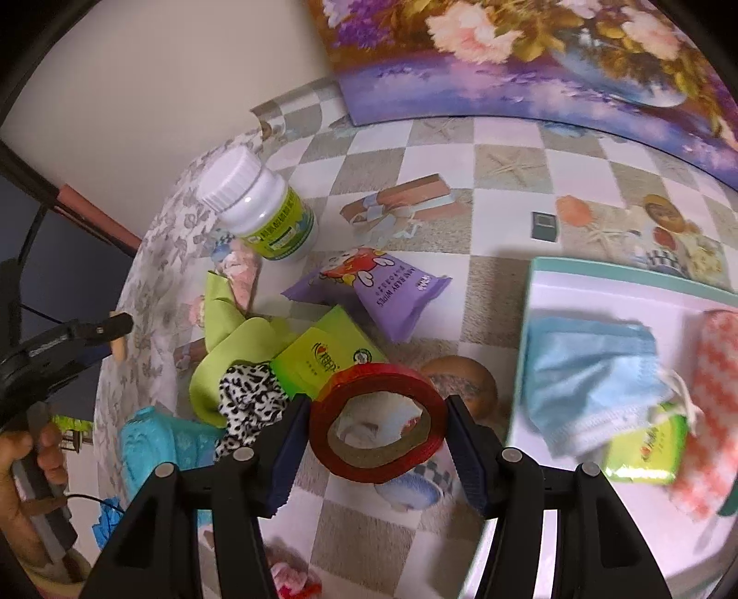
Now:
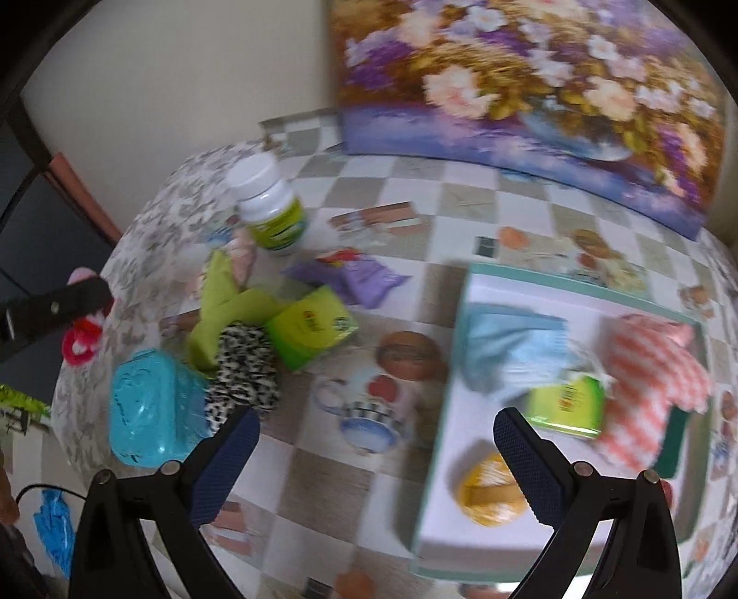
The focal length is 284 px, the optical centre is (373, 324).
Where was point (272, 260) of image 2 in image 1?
[279, 270]
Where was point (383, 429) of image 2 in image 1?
[423, 483]
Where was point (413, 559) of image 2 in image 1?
out of view
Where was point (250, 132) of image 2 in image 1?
[247, 122]
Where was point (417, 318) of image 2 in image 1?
[463, 337]
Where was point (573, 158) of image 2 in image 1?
[624, 104]
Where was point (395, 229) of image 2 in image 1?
[424, 213]
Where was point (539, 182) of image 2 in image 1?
[591, 135]
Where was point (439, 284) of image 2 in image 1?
[488, 285]
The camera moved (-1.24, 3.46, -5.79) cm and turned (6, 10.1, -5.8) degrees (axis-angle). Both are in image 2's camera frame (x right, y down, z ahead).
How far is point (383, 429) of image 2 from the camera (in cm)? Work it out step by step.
Same point in image 1: (423, 483)
Lens distortion: too large to triangulate
Estimated depth ≈ 19.7 cm
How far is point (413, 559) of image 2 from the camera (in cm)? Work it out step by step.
Same point in image 1: out of view, so can't triangulate
Estimated depth ≈ 15.0 cm
